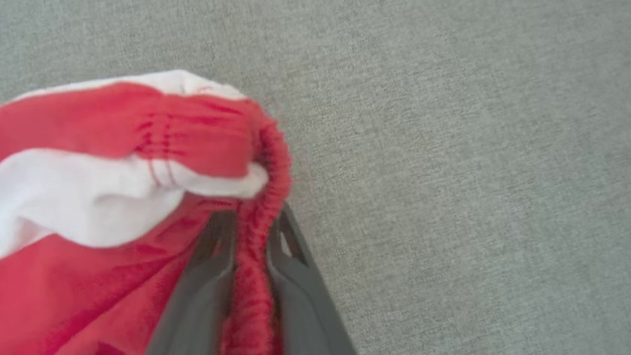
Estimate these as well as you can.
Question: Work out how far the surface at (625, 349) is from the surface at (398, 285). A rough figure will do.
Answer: 0.10 metres

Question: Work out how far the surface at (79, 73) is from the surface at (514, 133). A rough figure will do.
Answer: 0.20 metres

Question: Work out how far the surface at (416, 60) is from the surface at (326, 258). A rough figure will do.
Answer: 0.10 metres

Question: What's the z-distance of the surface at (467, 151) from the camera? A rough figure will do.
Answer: 0.17 metres

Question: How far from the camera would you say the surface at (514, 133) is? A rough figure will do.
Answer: 0.17 metres

